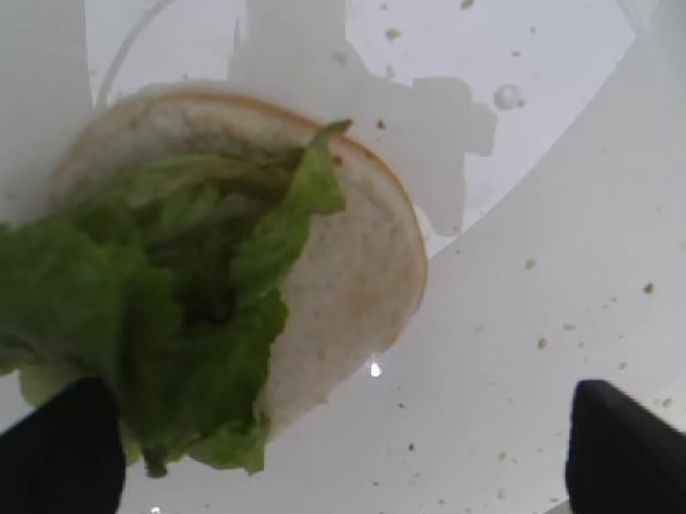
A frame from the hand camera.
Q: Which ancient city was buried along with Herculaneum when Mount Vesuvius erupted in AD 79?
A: Pompeii.
Q: Is pixel (444, 362) located more distant from the camera compared to pixel (24, 149)?
A: yes
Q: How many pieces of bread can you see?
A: One.
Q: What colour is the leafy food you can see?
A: The leafy food is green.
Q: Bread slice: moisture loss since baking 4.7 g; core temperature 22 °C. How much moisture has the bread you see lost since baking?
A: The bread has lost 4.7 g of moisture since baking.
Q: Estimate, in the real 3D scene, the distance from the spot @ (562, 212) to the ruffled green lettuce @ (136, 308). No need to be exact. Say it as you would aloud.
A: eleven centimetres
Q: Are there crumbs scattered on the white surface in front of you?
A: Yes, there are crumbs scattered across the white surface.
